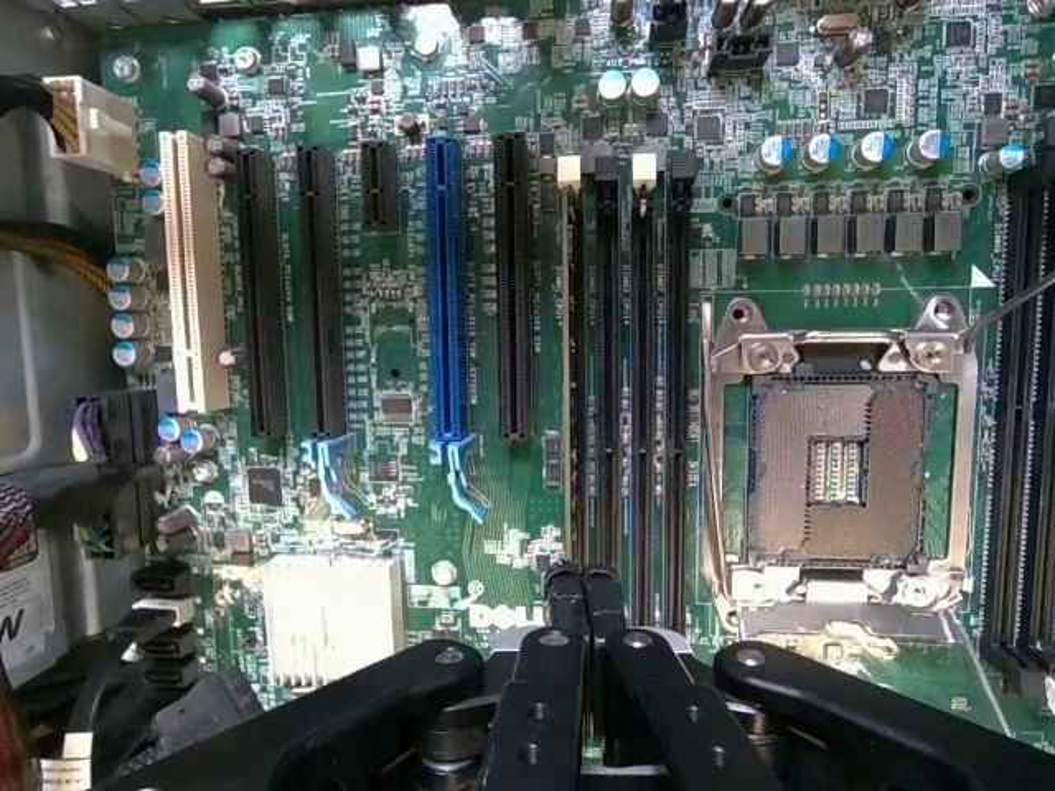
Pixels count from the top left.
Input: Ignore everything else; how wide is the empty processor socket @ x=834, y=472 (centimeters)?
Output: I'd say 4.7 centimeters.
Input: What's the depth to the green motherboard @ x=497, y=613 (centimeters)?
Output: Depth: 21.3 centimeters.
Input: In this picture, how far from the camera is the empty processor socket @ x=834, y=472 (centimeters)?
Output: Somewhere near 19.3 centimeters.
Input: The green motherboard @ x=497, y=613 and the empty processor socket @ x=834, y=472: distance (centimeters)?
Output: approx 11.4 centimeters
